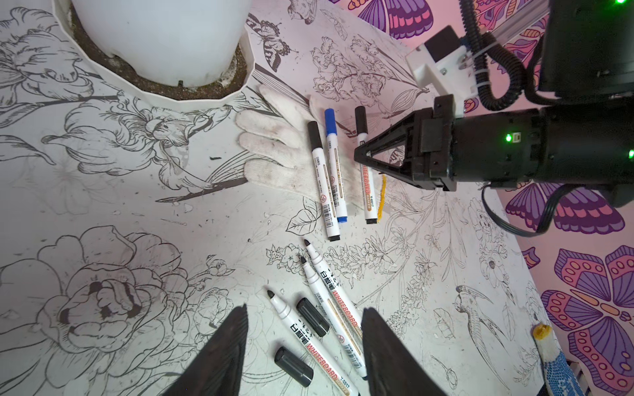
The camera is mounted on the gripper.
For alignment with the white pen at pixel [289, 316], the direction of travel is left.
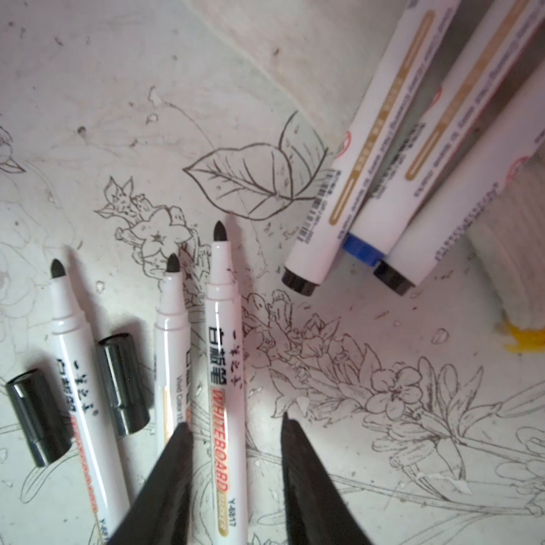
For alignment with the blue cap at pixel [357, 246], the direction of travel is right.
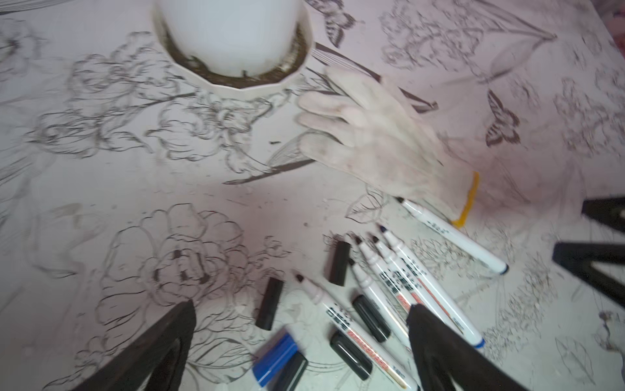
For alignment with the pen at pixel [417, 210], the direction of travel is right.
